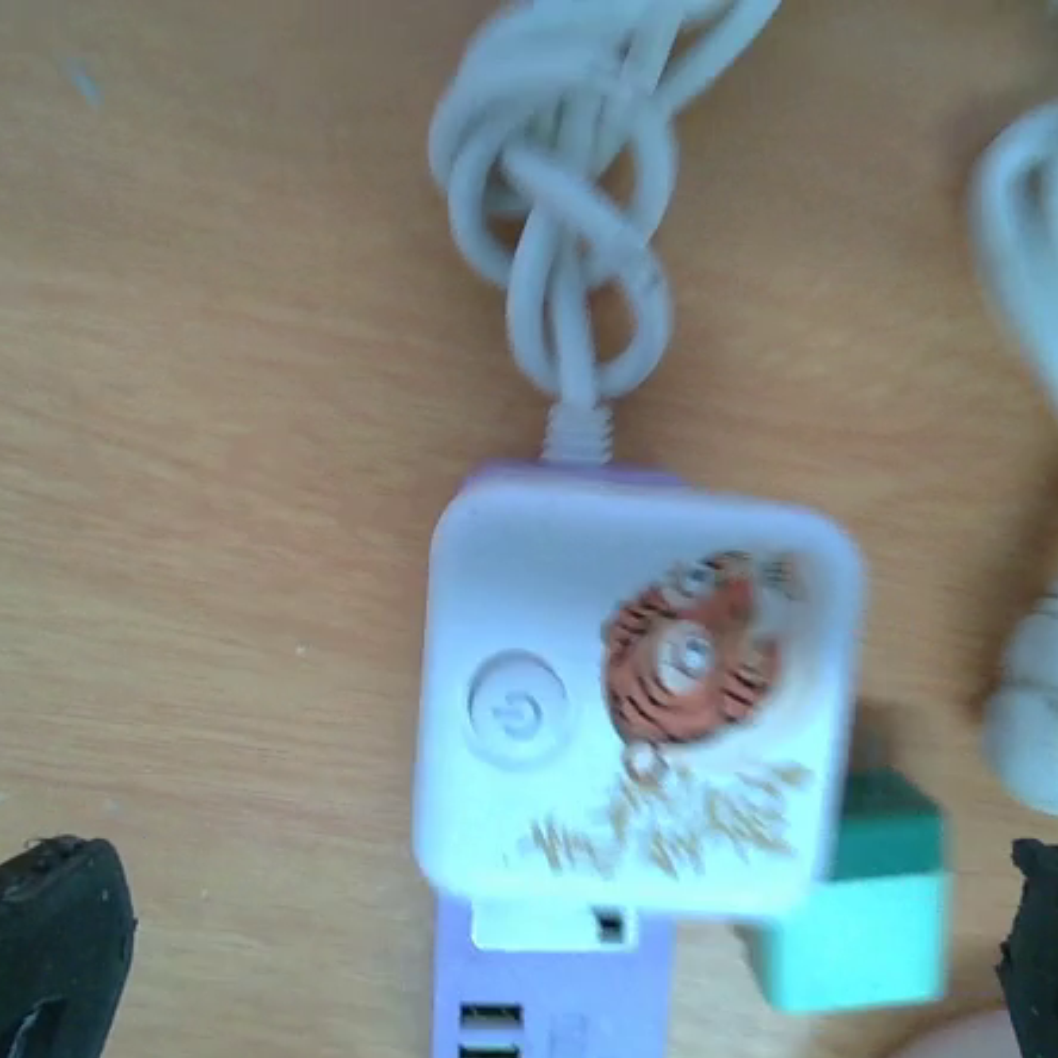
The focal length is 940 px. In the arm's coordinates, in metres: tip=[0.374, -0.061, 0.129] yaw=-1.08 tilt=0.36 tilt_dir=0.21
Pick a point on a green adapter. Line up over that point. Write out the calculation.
Green adapter: at (861, 918)
Going straight down, the gripper lands at: (541, 803)
Offset right in the image ≈ 0.073 m
Offset up in the image ≈ -0.052 m
Image right, in the arm's axes = (cos(yaw), sin(yaw)) = (cos(-1.08), sin(-1.08)) = (0.471, -0.882)
Image up, in the arm's axes = (-sin(yaw), cos(yaw)) = (0.882, 0.471)
Move = offset right × image right + offset up × image up = 0.073 × (0.471, -0.882) + (-0.052) × (0.882, 0.471) = (-0.011, -0.089) m
New position = tip + move = (0.374, -0.061) + (-0.011, -0.089) = (0.363, -0.150) m
Length of the move = √((-0.011)² + (-0.089)²) = 0.090 m
Lined up already (within 0.02 m)? 0.090 ≥ 0.02, so no
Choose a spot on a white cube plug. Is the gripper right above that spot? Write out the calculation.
White cube plug: at (635, 704)
Going straight down, the gripper lands at: (541, 803)
Offset right in the image ≈ 0.012 m
Offset up in the image ≈ 0.013 m
Image right, in the arm's axes = (cos(yaw), sin(yaw)) = (cos(-1.08), sin(-1.08)) = (0.471, -0.882)
Image up, in the arm's axes = (-sin(yaw), cos(yaw)) = (0.882, 0.471)
Move = offset right × image right + offset up × image up = 0.012 × (0.471, -0.882) + 0.013 × (0.882, 0.471) = (0.017, -0.004) m
New position = tip + move = (0.374, -0.061) + (0.017, -0.004) = (0.391, -0.065) m
Length of the move = √(0.017² + (-0.004)²) = 0.017 m
Lined up (within 0.02 m)? 0.017 < 0.02, so yes
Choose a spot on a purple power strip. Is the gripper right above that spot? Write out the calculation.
Purple power strip: at (551, 1037)
Going straight down, the gripper lands at: (541, 803)
Offset right in the image ≈ 0.007 m
Offset up in the image ≈ -0.074 m
Image right, in the arm's axes = (cos(yaw), sin(yaw)) = (cos(-1.08), sin(-1.08)) = (0.471, -0.882)
Image up, in the arm's axes = (-sin(yaw), cos(yaw)) = (0.882, 0.471)
Move = offset right × image right + offset up × image up = 0.007 × (0.471, -0.882) + (-0.074) × (0.882, 0.471) = (-0.062, -0.041) m
New position = tip + move = (0.374, -0.061) + (-0.062, -0.041) = (0.312, -0.102) m
Length of the move = √((-0.062)² + (-0.041)²) = 0.074 m
Lined up (within 0.02 m)? 0.074 ≥ 0.02, so no
